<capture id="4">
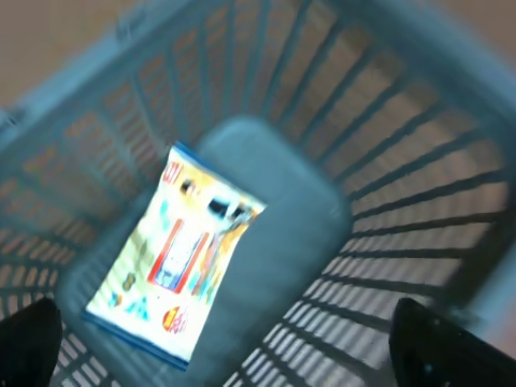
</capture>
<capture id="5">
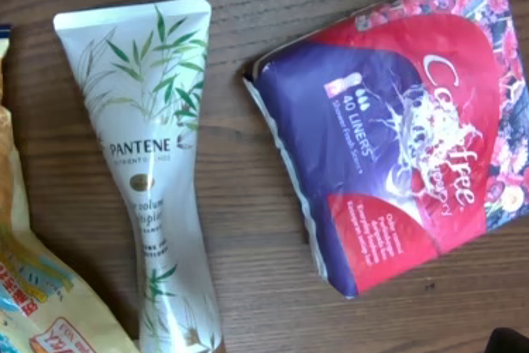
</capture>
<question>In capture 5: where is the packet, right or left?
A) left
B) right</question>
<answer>B)</answer>
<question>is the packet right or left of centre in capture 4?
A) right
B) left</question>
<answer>B)</answer>
